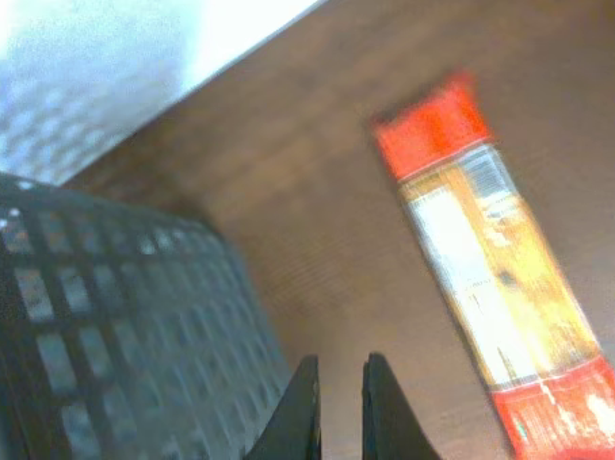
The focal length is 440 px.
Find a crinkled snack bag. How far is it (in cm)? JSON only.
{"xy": [568, 418], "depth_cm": 31.9}
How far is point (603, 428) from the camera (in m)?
0.314
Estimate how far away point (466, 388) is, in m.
0.368
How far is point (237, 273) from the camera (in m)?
0.426
